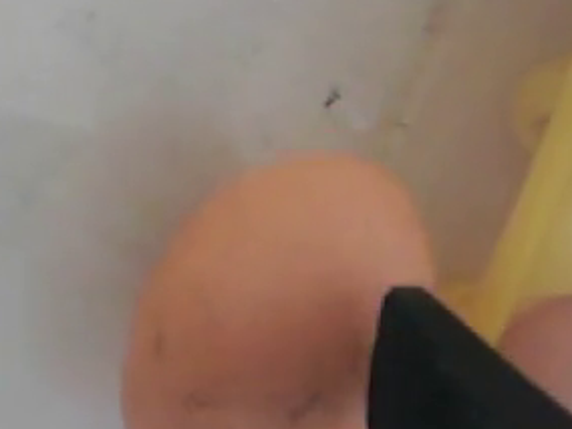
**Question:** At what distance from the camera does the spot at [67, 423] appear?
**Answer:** About 0.160 metres.

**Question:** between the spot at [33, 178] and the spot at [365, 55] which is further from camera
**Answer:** The spot at [365, 55] sits farther back.

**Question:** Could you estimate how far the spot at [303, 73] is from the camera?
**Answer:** The depth is 0.170 metres.

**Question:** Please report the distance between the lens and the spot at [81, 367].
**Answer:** Somewhere near 0.159 metres.

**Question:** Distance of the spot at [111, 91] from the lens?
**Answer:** It's 0.151 metres away.

